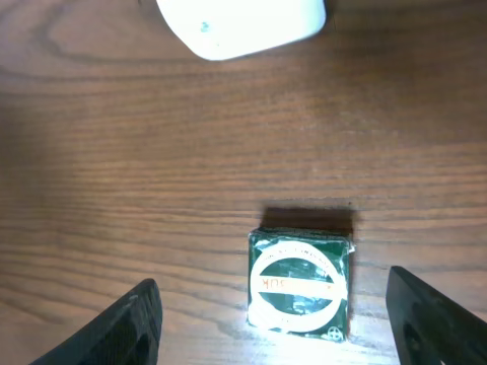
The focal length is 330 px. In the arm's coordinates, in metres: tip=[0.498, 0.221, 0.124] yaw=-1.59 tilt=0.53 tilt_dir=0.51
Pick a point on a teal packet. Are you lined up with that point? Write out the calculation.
Teal packet: pixel (298, 282)
Going straight down, the gripper lands at: (315, 244)
Gap right in the image ≈ -0.011 m
Gap up in the image ≈ -0.023 m
Image right, in the arm's axes = (cos(yaw), sin(yaw)) = (cos(-1.59), sin(-1.59)) = (-0.019, -1.000)
Image up, in the arm's axes = (-sin(yaw), cos(yaw)) = (1.000, -0.019)
Move = gap right * image right + gap up * image up = -0.011 * (-0.019, -1.000) + (-0.023) * (1.000, -0.019) = (-0.023, 0.011) m
Target = tip + move = (0.498, 0.221) + (-0.023, 0.011) = (0.475, 0.232) m
Length of the move = sqrt((-0.023)^2 + 0.011^2) = 0.025 m
Lined up (within 0.02 m)? 0.025 >= 0.02, so no
